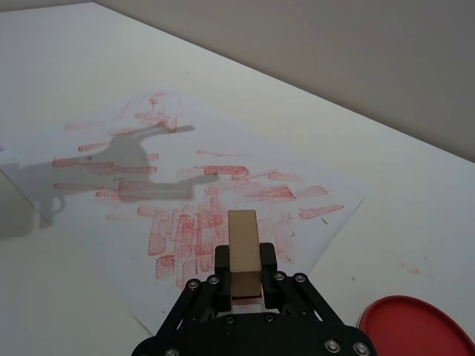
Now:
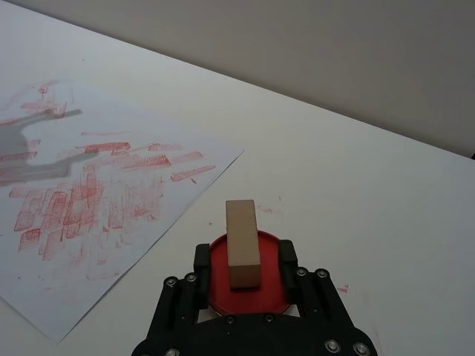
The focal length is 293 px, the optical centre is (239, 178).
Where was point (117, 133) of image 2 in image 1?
[233, 155]
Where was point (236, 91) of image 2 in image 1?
[346, 121]
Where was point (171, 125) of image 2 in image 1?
[286, 153]
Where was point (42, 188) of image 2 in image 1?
[168, 209]
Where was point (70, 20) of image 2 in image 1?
[168, 31]
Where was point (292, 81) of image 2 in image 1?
[408, 117]
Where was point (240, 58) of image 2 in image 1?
[350, 86]
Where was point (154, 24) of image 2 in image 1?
[259, 42]
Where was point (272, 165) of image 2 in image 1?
[405, 212]
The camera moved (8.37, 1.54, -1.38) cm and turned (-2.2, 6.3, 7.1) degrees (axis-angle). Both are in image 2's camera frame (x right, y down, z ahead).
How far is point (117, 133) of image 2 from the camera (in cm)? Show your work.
In image 1: (233, 155)
Lens distortion: small
Without the rotation = (233, 155) rotated by (2.2, -6.3, -7.1) degrees = (197, 146)
Disparity in x = 197 - 117 = 80 px
Pixels from centre = 197 - 239 = -42 px
Depth = (focal length * move right - pixels from centre * move ahead) / disparity = (293 * 8.37 - (-42) * (-1.38)) / 80 = (2452.41 - 57.96) / 80 = 2394.45 / 80 = 29.9 cm
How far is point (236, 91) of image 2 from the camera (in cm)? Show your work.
In image 1: (346, 121)
Lens distortion: small
Without the rotation = (346, 121) rotated by (2.2, -6.3, -7.1) degrees = (303, 101)
Disparity in x = 303 - 236 = 67 px
Pixels from centre = 303 - 239 = 64 px
Depth = (focal length * move right - pixels from centre * move ahead) / disparity = (293 * 8.37 - 64 * (-1.38)) / 67 = (2452.41 - (-88.32)) / 67 = 2540.73 / 67 = 37.9 cm
